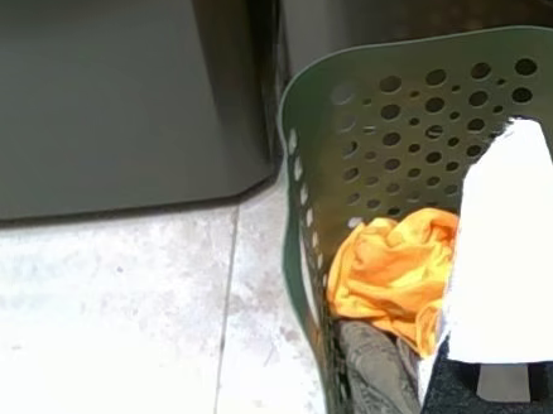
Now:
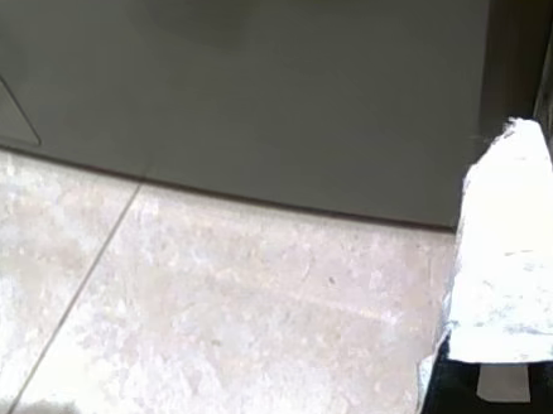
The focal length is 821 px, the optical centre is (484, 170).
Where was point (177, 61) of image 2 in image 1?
out of view
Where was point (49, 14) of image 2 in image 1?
out of view
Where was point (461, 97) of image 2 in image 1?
[191, 71]
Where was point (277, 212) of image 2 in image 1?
[54, 228]
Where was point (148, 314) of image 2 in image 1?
out of view
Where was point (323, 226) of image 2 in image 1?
[103, 229]
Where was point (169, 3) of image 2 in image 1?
out of view
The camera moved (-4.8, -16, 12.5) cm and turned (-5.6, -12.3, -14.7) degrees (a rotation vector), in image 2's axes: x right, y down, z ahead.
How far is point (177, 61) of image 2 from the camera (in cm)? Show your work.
Same point in image 1: out of view, so can't triangulate
Depth ≈ 64.4 cm
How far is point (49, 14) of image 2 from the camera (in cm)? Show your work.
Same point in image 1: out of view, so can't triangulate
Depth ≈ 62.5 cm
